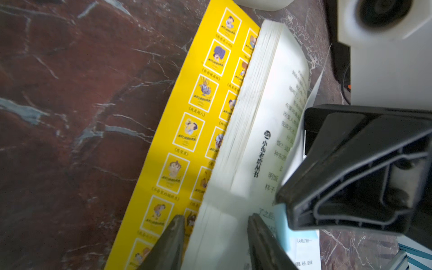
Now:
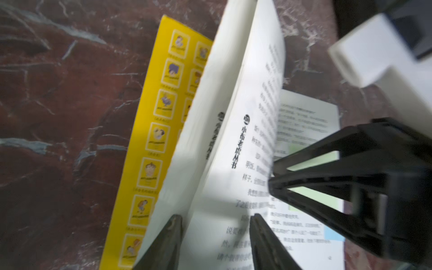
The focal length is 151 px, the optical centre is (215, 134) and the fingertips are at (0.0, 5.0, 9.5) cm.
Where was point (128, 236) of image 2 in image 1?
[138, 241]
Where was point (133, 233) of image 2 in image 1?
[144, 239]
